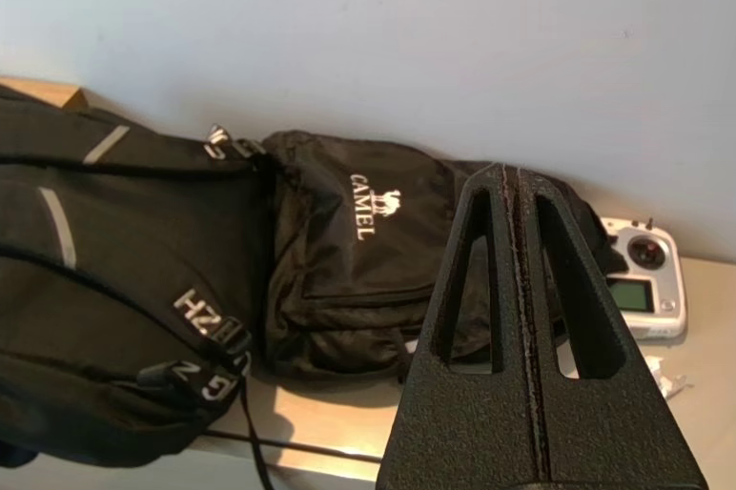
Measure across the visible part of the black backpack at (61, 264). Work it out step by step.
Actual size ≈ 30.9 cm
Endpoints: (61, 111), (61, 457)
Apparent size = 457 − 111 = 346 px
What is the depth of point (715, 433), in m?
0.65
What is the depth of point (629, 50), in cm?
63.0
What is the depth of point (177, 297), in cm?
50.8
